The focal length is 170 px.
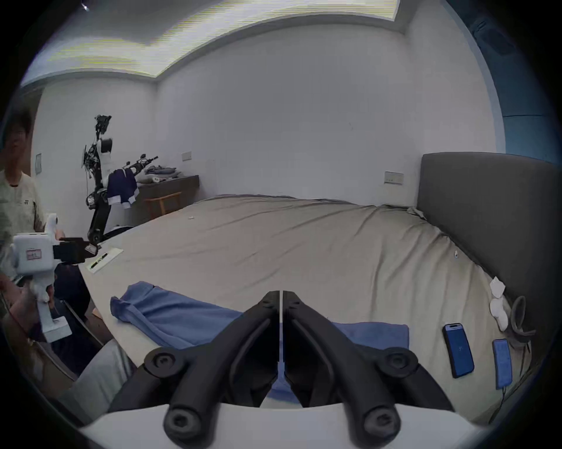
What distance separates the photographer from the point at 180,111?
1507 millimetres

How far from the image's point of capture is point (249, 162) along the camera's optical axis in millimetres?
1509

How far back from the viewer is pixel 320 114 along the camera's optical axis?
115.8 cm

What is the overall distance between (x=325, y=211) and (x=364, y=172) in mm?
544

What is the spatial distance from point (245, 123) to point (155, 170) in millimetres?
1119

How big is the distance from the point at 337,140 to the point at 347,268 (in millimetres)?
1123

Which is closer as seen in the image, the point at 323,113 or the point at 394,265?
the point at 394,265

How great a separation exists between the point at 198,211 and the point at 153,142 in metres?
1.819

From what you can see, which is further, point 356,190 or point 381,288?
point 356,190

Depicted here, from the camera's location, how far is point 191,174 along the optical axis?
1768mm

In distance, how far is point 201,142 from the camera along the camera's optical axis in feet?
5.195

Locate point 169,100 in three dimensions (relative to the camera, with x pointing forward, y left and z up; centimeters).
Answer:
(148.6, 151.0, 168.2)

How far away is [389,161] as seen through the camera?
111.8 cm

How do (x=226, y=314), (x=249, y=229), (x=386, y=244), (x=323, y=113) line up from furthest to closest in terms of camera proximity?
(x=323, y=113) → (x=249, y=229) → (x=386, y=244) → (x=226, y=314)

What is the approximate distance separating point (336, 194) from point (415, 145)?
846 millimetres

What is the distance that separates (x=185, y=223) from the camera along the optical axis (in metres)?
0.908

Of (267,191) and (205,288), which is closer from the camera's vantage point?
(205,288)

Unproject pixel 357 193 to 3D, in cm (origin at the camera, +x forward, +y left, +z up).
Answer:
(130.5, -65.3, 26.8)

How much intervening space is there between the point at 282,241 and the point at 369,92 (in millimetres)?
1388

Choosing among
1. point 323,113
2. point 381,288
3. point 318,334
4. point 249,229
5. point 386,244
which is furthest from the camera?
point 323,113

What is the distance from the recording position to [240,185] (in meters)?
1.626

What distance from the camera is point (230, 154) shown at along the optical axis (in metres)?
1.535

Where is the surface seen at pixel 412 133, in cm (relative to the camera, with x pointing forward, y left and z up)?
(95.2, -108.2, 75.2)
